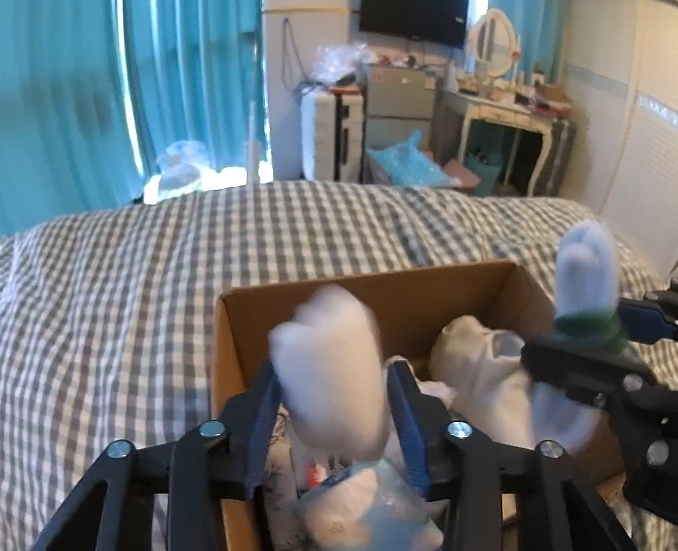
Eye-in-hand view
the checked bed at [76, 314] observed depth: 257 mm
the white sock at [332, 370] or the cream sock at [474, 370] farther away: the cream sock
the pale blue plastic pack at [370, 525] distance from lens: 108 mm
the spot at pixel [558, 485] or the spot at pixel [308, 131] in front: the spot at pixel [558, 485]
